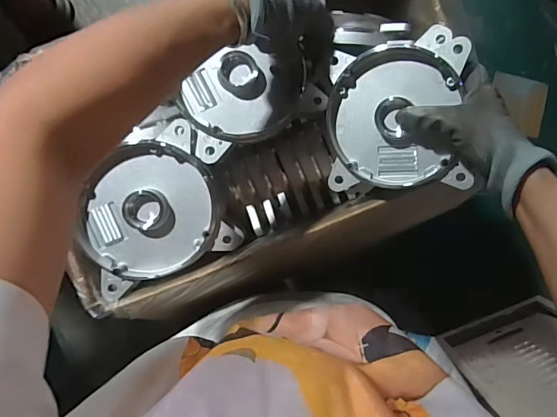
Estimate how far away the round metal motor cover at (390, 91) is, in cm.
44.4
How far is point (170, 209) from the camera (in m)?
0.423
